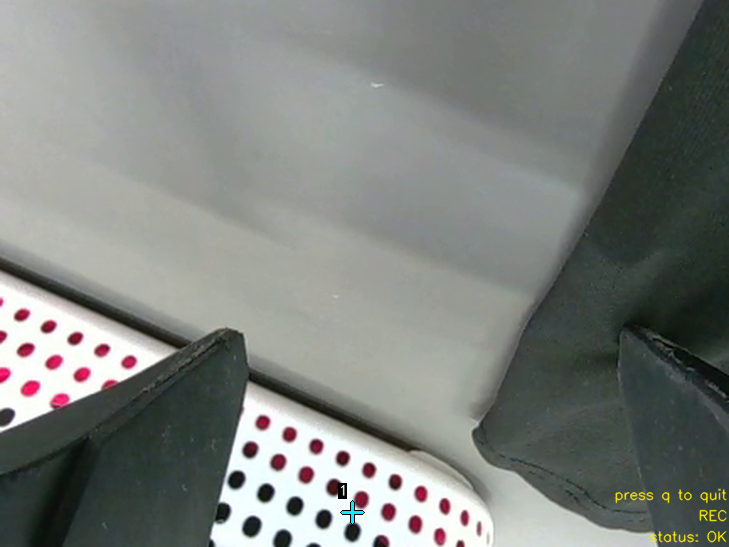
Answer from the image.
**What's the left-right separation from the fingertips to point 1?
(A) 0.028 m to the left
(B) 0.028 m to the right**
A

